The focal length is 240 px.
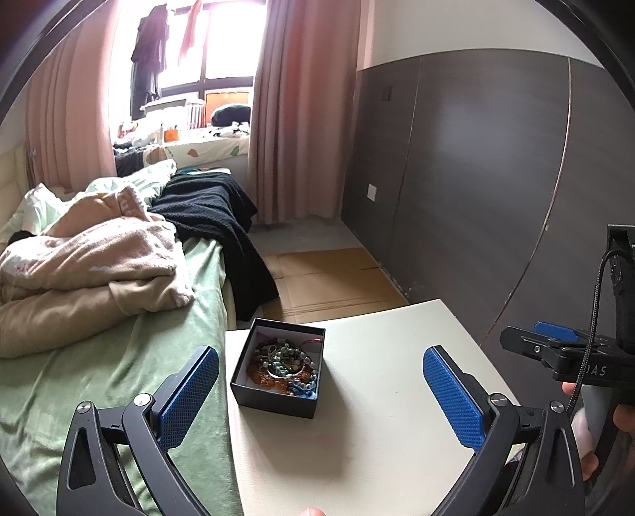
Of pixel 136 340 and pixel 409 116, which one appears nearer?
pixel 136 340

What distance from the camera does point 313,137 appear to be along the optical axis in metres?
1.40

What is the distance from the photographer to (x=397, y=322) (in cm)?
43.4

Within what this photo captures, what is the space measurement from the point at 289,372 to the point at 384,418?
147mm

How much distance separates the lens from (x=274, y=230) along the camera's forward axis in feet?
5.51

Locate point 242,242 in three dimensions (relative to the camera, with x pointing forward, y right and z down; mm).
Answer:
(814, -266, -115)

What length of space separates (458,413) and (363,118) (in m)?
1.65

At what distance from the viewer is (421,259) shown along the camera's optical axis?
40.80 inches

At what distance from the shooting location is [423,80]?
29.66 inches

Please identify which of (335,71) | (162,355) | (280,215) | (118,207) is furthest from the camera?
(280,215)

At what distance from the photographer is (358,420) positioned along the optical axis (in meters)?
0.28

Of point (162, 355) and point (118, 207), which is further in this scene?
point (118, 207)

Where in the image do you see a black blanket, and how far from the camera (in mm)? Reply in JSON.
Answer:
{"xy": [222, 222], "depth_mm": 687}

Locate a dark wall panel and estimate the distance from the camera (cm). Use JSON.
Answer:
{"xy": [476, 179], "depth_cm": 66.7}

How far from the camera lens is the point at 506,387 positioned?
0.30 m

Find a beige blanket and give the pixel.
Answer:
[87,262]

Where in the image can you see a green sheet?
[99,357]

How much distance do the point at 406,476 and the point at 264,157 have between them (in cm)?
158.0

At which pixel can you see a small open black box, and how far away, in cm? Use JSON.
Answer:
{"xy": [278, 367], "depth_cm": 29.3}

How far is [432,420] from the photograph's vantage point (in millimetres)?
277

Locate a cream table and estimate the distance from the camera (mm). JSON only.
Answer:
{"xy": [377, 437], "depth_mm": 261}

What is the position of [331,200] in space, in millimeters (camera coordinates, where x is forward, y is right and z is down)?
(1688, 88, -537)

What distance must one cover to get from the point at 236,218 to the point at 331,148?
0.82 m
